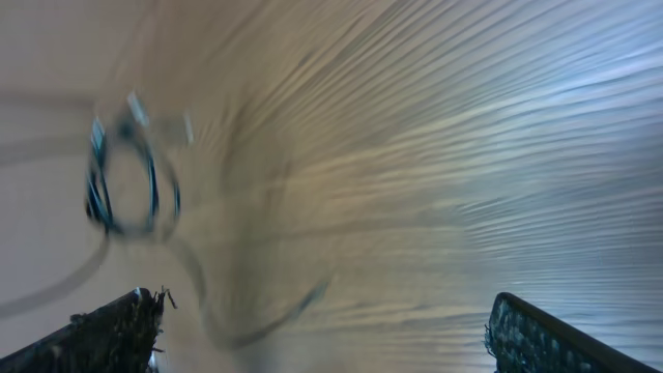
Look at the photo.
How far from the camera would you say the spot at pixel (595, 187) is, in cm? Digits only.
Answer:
22.1
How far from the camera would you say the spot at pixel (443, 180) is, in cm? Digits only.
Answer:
29.0
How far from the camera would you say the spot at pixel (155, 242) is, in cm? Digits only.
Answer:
77.9
